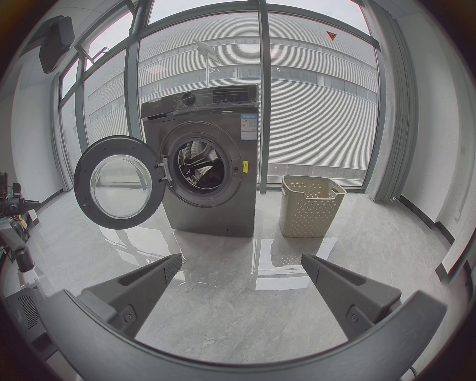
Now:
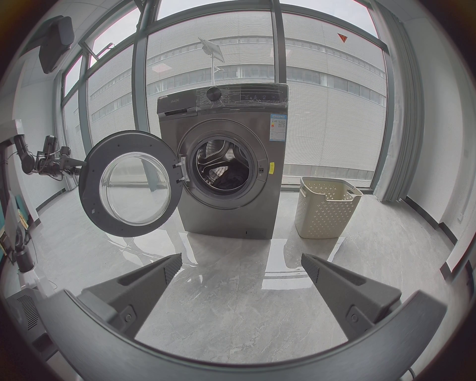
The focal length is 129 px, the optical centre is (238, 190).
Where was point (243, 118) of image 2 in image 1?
[216, 119]
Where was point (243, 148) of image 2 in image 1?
[217, 148]
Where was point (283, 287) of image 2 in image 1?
[260, 284]
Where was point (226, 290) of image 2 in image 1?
[204, 284]
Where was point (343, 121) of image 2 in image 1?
[332, 119]
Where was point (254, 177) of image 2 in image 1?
[230, 176]
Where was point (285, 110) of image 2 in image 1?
[256, 109]
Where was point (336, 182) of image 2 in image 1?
[321, 180]
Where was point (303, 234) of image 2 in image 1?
[286, 233]
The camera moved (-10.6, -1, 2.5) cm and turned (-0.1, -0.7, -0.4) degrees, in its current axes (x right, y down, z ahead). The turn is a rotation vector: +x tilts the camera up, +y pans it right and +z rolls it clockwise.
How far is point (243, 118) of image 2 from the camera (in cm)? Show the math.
Match in image 1: (216, 119)
Lens distortion: too large to triangulate
Depth by eye ≈ 47.7 cm
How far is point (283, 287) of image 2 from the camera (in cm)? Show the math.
Match in image 1: (260, 284)
Lens distortion: too large to triangulate
Depth by eye ≈ 50.5 cm
